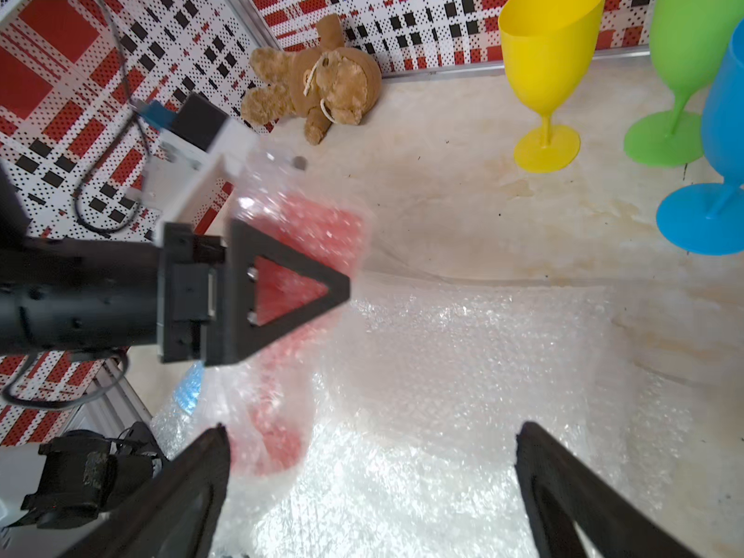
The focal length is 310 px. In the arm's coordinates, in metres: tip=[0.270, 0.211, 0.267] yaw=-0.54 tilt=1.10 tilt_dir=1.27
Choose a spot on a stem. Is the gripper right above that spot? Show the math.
Stem: at (722, 200)
Spot straight below the gripper: (485, 483)
Gap right in the picture ≈ 0.254 m
Gap up in the picture ≈ 0.202 m
Picture right, in the arm's axes = (cos(yaw), sin(yaw)) = (cos(-0.54), sin(-0.54)) = (0.858, -0.514)
Picture up, in the arm's axes = (-sin(yaw), cos(yaw)) = (0.514, 0.858)
Move = gap right × picture right + gap up × picture up = 0.254 × (0.858, -0.514) + 0.202 × (0.514, 0.858) = (0.322, 0.043) m
New position = tip + move = (0.270, 0.211) + (0.322, 0.043) = (0.592, 0.254) m
Distance to move = √(0.322² + 0.043²) = 0.325 m
Lined up (within 0.02 m)? 0.325 ≥ 0.02, so no
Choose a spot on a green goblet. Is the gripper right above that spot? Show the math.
Green goblet: at (694, 26)
Spot straight below the gripper: (485, 483)
Gap right in the picture ≈ 0.218 m
Gap up in the picture ≈ 0.254 m
Picture right, in the arm's axes = (cos(yaw), sin(yaw)) = (cos(-0.54), sin(-0.54)) = (0.858, -0.514)
Picture up, in the arm's axes = (-sin(yaw), cos(yaw)) = (0.514, 0.858)
Move = gap right × picture right + gap up × picture up = 0.218 × (0.858, -0.514) + 0.254 × (0.514, 0.858) = (0.318, 0.106) m
New position = tip + move = (0.270, 0.211) + (0.318, 0.106) = (0.588, 0.317) m
Distance to move = √(0.318² + 0.106²) = 0.335 m
Lined up (within 0.02 m)? 0.335 ≥ 0.02, so no
